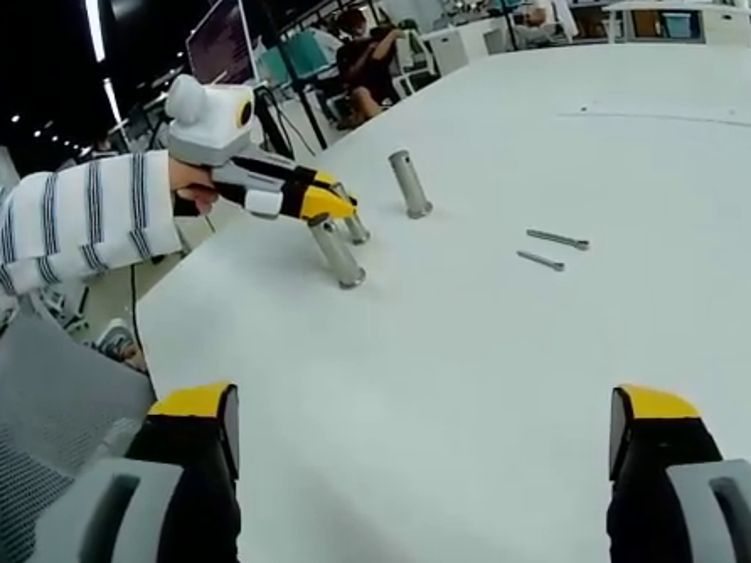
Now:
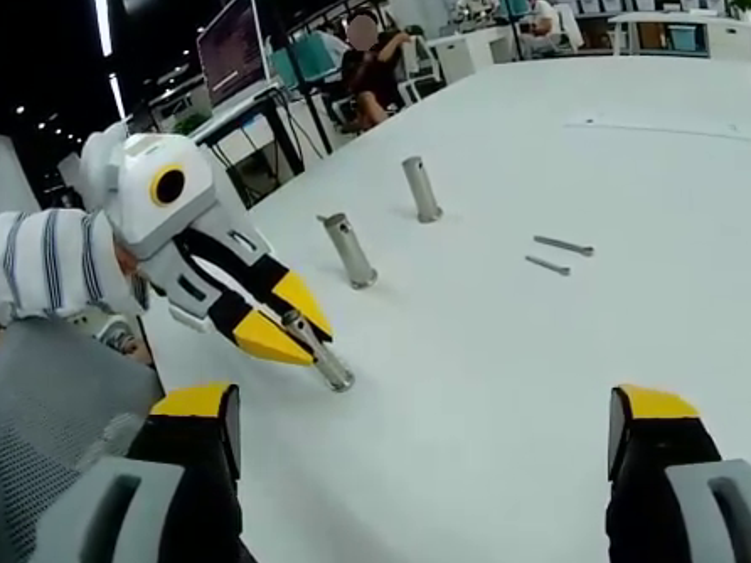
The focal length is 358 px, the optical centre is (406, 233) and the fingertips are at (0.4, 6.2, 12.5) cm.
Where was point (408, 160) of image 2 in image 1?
[395, 155]
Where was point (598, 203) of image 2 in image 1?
[594, 193]
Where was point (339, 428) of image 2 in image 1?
[333, 429]
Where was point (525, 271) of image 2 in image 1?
[518, 266]
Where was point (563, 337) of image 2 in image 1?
[557, 336]
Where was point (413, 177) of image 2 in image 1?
[401, 172]
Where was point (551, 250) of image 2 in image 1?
[545, 244]
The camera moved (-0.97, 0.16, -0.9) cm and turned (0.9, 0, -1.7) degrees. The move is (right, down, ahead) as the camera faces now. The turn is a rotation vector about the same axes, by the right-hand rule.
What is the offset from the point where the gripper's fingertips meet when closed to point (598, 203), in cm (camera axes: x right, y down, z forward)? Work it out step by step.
Same point in image 1: (594, 193)
Lens distortion: too large to triangulate
Depth ≈ 29.2 cm
Right of the camera ≈ 17.5 cm
Down from the camera ≈ -2.8 cm
From the fingertips = (right, down, depth) - fingertips = (17.5, -2.8, 29.2) - (0.4, 6.2, 12.5) = (17.1, -9.0, 16.7) cm
If I closed now, would that point be between the fingertips? no
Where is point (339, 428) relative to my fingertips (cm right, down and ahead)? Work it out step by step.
Same point in image 1: (333, 429)
Lens distortion: too large to triangulate
Depth ≈ 19.1 cm
Right of the camera ≈ -4.1 cm
Down from the camera ≈ 11.8 cm
From the fingertips = (right, down, depth) - fingertips = (-4.1, 11.8, 19.1) - (0.4, 6.2, 12.5) = (-4.5, 5.6, 6.6) cm
If I closed now, would that point be between the fingertips? no
